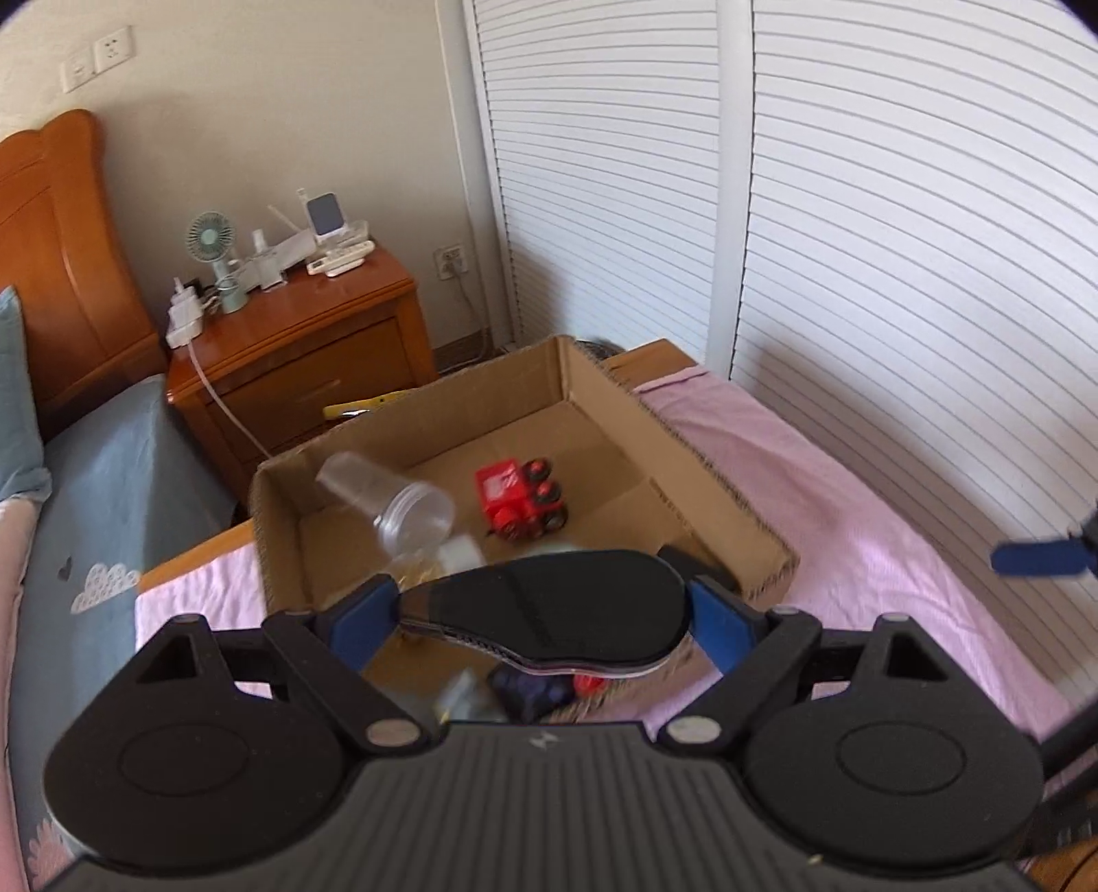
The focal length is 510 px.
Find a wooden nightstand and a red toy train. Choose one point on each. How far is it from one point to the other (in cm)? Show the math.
Wooden nightstand: pixel (318, 342), depth ≈ 78.2 cm
Red toy train: pixel (520, 497), depth ≈ 31.2 cm
Offset in the image plane ≈ 42.4 cm
Depth offset = 78.2 − 31.2 = 47.0 cm
Straight-line distance = √(offset in the image plane² + depth offset²) = √(42.4² + 47.0²) = 63.3 cm
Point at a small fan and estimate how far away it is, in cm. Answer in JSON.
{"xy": [211, 237], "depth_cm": 74.4}
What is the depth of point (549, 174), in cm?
90.5
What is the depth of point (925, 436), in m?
0.43
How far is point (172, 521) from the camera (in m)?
0.58
